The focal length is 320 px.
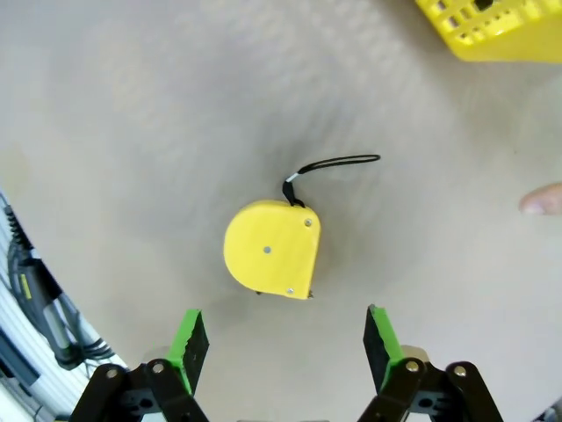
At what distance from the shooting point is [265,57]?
0.607 feet

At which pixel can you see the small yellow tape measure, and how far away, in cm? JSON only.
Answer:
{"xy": [270, 251], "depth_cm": 19.3}

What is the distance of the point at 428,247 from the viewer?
213 millimetres

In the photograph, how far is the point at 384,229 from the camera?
21.0 cm

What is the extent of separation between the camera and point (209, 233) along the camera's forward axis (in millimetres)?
215

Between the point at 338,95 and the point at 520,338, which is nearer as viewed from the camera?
the point at 338,95

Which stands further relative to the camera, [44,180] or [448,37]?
[44,180]

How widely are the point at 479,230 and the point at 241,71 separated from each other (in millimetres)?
204

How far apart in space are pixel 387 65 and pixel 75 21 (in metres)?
0.236

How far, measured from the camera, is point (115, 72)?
7.41 inches

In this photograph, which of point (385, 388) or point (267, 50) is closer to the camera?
point (385, 388)

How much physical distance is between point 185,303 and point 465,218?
21.9 cm

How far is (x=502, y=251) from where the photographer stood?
0.696 feet

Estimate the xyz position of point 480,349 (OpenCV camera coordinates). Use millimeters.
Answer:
(184, 121, 237)

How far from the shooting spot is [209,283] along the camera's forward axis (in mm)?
224

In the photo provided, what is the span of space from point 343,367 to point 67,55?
33.5 cm

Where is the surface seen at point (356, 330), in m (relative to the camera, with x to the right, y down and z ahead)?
(0.058, 0.086, 0.231)

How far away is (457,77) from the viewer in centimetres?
18.2
